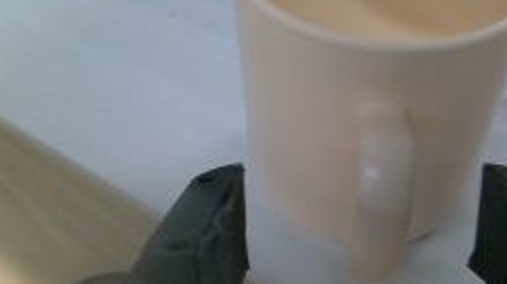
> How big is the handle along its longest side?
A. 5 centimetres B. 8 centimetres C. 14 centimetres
A.
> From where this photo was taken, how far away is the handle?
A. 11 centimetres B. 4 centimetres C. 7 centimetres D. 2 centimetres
A.
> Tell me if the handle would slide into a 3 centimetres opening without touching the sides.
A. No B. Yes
B.
